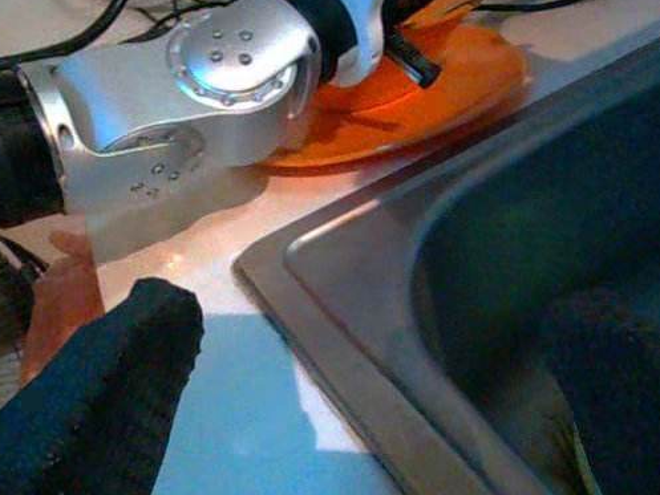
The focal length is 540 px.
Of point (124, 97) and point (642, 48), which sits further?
point (642, 48)

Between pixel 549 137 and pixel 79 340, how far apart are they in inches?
11.01

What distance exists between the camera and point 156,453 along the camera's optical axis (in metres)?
0.082

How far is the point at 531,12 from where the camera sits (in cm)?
47.7

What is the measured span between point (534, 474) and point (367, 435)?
1.95 inches

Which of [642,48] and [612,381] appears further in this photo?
[642,48]

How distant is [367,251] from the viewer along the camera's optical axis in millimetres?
250

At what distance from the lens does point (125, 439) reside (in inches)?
2.85

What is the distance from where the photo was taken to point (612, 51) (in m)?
0.362

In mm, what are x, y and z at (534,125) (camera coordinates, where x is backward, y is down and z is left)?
(-305, -70, -117)

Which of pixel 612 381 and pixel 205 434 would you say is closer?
pixel 612 381

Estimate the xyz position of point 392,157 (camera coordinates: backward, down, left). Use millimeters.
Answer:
(-313, -53, -36)

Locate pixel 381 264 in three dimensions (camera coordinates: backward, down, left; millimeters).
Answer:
(-240, 8, -23)

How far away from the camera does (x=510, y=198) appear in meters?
0.291

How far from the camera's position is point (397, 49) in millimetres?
276

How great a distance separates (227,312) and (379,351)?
0.263 ft

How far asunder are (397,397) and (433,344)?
4.6cm

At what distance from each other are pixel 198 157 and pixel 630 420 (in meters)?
0.189

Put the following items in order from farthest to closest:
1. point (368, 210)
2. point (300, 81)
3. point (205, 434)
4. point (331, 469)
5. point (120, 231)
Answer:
point (120, 231), point (368, 210), point (300, 81), point (205, 434), point (331, 469)

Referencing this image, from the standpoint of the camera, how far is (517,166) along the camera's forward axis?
289 mm

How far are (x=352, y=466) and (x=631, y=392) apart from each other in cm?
10.3

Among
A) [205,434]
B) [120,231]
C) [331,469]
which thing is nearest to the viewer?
[331,469]

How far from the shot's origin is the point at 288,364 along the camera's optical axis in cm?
20.4
